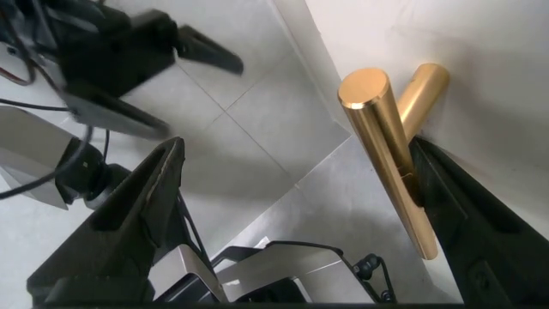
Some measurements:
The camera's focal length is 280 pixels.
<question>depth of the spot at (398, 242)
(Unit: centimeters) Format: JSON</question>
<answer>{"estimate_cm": 69.9}</answer>
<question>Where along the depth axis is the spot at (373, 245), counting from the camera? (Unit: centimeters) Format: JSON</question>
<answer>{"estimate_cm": 73.2}</answer>
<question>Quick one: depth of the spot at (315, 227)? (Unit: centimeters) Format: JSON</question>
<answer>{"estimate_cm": 86.0}</answer>
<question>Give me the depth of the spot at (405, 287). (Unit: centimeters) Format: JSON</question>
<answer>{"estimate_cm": 64.1}</answer>
